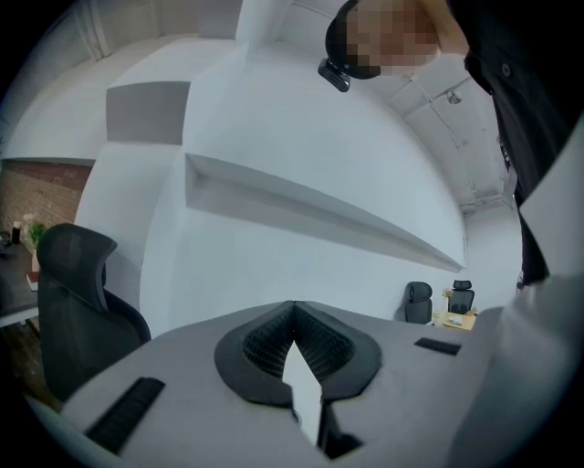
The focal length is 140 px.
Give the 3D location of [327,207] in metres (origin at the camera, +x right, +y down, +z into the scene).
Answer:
(0.171, -0.121, 0.667)

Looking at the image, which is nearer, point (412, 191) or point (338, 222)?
point (338, 222)

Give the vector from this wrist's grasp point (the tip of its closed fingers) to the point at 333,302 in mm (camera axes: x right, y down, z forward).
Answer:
(208, 317, 559)

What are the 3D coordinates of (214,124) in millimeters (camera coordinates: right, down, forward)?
(-290, -400, 395)

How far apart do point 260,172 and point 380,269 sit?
92.8 cm

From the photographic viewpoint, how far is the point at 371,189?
2.102 feet

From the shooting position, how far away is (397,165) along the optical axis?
82.0cm

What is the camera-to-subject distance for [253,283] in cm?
54.6

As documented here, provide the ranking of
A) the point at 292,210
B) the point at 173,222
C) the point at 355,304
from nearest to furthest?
the point at 173,222, the point at 292,210, the point at 355,304

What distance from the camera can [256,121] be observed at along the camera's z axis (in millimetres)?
456

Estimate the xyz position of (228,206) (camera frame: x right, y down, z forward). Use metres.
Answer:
(-0.272, -0.111, 0.548)

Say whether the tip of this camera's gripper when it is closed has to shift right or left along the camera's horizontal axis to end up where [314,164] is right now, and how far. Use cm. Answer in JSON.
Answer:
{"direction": "right", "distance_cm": 8.0}

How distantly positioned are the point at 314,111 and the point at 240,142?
452mm

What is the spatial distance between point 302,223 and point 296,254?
152 mm

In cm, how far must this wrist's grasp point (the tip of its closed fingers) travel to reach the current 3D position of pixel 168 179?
49.3

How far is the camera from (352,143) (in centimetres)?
64.1

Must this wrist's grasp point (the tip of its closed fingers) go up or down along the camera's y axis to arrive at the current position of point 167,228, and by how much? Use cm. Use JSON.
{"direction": "up", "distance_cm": 6.8}

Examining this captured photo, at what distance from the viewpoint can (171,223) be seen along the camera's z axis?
15.36 inches

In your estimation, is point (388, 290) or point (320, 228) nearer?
point (320, 228)

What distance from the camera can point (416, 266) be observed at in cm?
104.1

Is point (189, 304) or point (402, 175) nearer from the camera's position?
point (189, 304)

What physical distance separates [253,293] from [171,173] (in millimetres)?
536

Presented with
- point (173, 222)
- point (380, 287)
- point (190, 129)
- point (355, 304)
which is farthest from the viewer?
point (380, 287)

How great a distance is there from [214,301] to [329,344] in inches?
22.81

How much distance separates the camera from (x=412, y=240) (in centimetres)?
89.3

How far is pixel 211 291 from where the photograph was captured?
483mm

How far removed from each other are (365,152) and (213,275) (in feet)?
3.23
